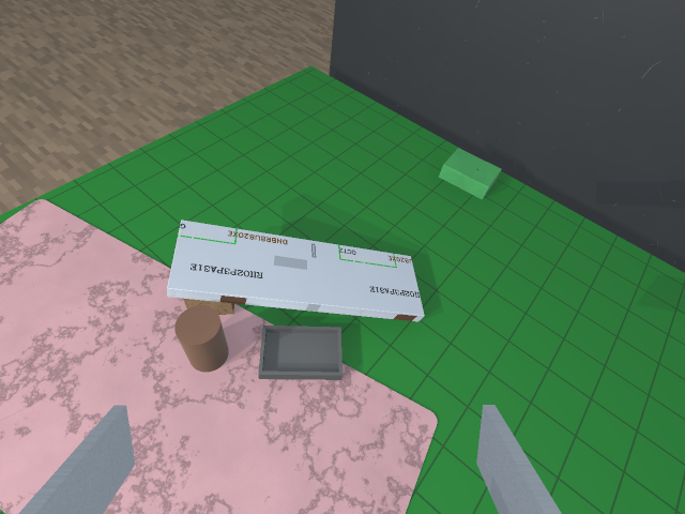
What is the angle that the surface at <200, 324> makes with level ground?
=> 0 deg
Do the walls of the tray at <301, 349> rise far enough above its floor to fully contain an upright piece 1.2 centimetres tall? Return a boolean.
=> False
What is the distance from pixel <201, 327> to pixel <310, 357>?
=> 10.3 centimetres
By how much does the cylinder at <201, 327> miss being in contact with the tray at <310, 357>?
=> 2.9 centimetres
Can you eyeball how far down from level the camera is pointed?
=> 53 deg
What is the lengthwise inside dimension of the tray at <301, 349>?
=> 6.6 centimetres
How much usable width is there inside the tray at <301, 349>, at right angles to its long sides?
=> 4.1 centimetres
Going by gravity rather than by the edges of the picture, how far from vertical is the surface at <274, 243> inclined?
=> 76 deg
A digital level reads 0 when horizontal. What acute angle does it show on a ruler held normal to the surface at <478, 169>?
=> 90 deg
